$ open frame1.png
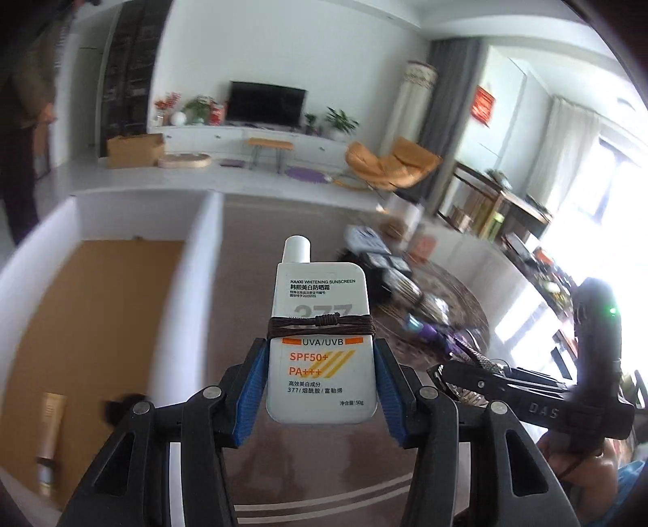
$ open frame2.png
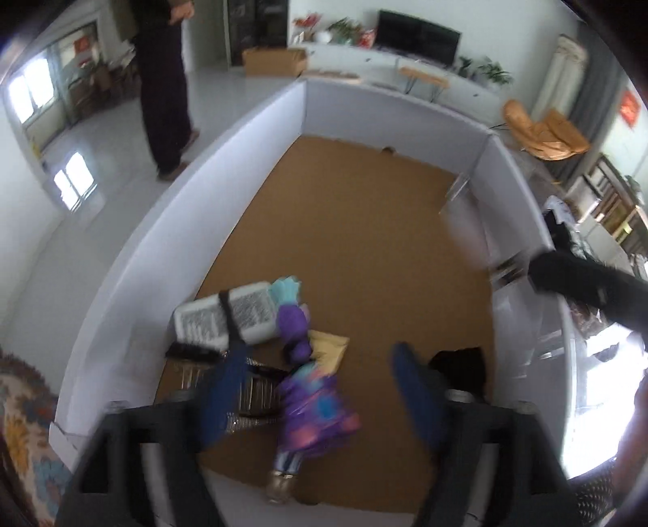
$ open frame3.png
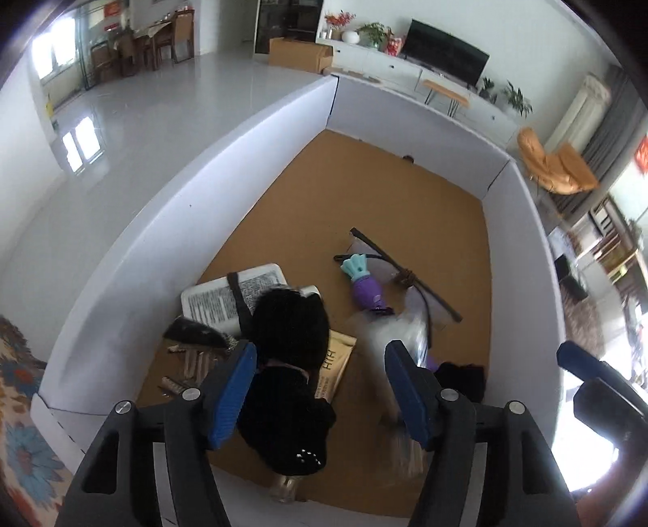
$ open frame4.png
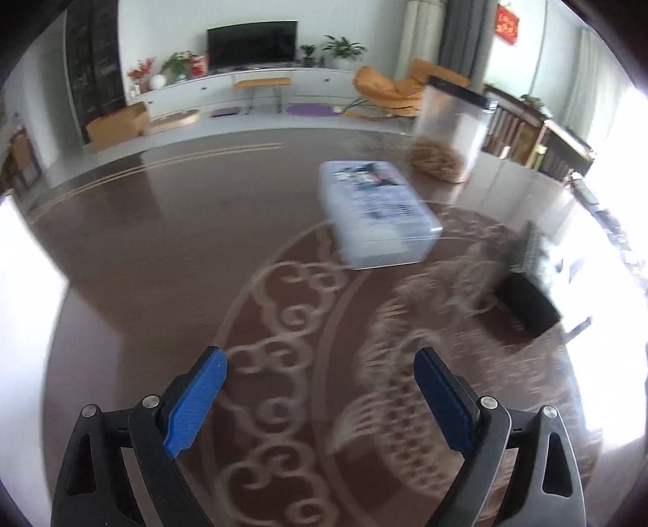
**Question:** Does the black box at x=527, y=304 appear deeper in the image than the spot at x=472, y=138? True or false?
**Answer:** false

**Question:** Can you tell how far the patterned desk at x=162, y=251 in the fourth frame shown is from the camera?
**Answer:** ~0.15 m

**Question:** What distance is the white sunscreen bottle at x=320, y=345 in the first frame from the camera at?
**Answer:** ~0.11 m

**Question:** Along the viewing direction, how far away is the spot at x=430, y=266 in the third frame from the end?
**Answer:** ~0.25 m

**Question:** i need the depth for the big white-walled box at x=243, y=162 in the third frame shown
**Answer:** ~0.21 m

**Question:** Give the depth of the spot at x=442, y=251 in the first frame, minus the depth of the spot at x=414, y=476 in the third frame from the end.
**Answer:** 0.49 m

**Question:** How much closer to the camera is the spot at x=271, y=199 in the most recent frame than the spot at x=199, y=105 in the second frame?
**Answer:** 1.48 m

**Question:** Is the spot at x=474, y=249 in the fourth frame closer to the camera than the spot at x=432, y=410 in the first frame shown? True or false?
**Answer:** false

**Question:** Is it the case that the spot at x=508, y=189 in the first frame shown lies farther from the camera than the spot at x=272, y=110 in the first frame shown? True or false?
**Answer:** false

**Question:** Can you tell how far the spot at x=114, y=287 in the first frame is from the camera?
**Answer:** ~0.28 m

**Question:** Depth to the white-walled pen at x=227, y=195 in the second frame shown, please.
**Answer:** ~0.23 m

